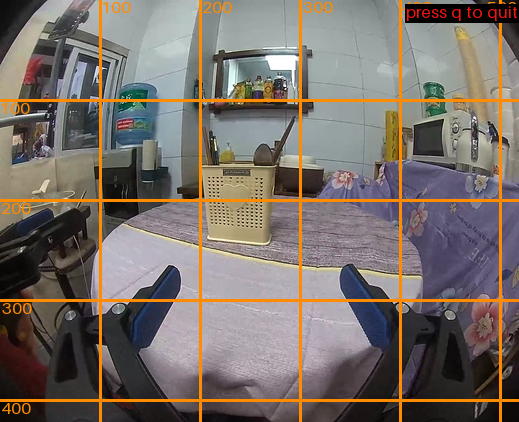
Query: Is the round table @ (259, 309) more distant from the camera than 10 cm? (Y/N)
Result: Y.
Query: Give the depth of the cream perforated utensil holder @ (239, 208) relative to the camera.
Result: 38 cm.
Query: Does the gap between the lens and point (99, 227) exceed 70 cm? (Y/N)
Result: Y.
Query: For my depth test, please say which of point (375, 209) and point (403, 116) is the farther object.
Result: Point (403, 116).
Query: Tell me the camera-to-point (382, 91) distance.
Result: 113 cm.
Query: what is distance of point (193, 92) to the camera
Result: 111 cm.
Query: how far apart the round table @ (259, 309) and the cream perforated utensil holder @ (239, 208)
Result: 21 cm.
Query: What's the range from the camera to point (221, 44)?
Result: 124 cm.
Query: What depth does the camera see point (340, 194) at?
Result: 91 cm.
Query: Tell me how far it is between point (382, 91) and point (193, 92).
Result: 140 cm.
